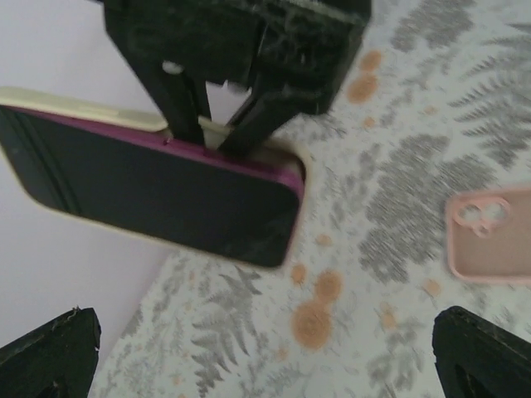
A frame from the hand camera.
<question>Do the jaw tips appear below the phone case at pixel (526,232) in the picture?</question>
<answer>Yes.</answer>
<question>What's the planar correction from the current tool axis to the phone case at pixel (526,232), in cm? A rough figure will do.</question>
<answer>Move 20 cm right and 7 cm down.</answer>
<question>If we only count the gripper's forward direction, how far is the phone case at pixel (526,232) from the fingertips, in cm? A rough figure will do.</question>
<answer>Roughly 17 cm.</answer>
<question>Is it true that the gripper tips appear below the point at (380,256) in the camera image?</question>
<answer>Yes.</answer>
